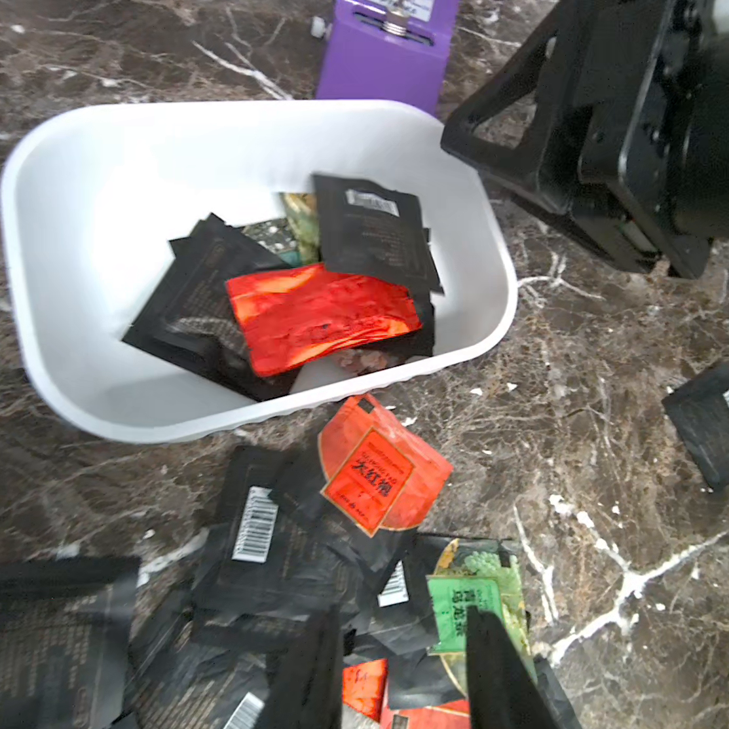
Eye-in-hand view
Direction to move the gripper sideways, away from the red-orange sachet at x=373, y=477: right.
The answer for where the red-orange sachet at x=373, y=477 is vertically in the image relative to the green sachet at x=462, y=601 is up.
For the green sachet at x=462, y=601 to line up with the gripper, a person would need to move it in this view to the left.
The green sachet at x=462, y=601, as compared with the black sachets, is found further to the right in the image.
